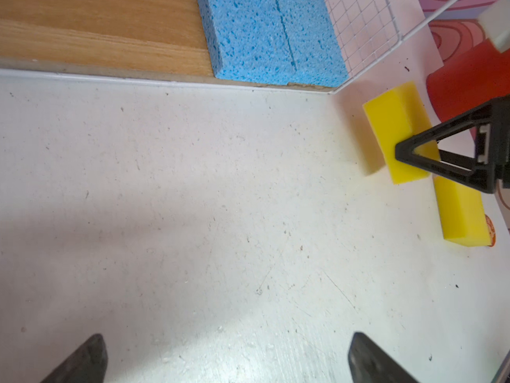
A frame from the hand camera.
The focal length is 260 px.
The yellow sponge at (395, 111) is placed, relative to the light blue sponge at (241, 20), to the right in this shot.
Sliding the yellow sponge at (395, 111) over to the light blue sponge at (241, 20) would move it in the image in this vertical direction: up.
